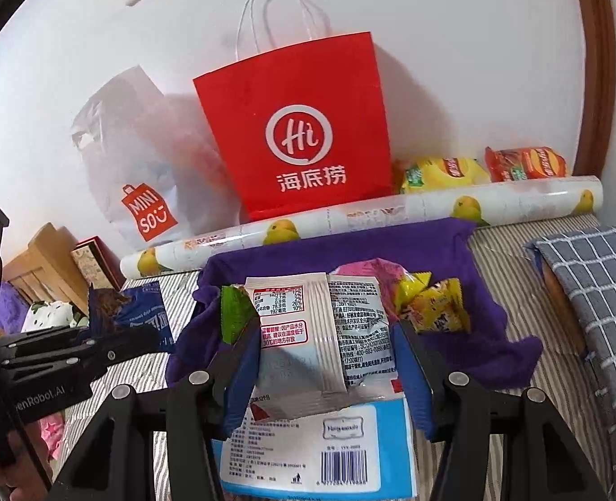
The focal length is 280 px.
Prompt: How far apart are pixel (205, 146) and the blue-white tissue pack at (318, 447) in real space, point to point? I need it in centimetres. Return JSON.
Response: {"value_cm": 43.2}

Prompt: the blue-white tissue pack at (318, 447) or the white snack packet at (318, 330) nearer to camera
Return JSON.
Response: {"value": "white snack packet"}

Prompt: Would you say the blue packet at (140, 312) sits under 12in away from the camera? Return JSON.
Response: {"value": true}

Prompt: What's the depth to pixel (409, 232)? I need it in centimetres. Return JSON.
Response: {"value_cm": 33.0}

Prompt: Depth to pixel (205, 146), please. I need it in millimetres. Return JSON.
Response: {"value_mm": 408}

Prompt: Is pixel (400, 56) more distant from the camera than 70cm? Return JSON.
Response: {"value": false}

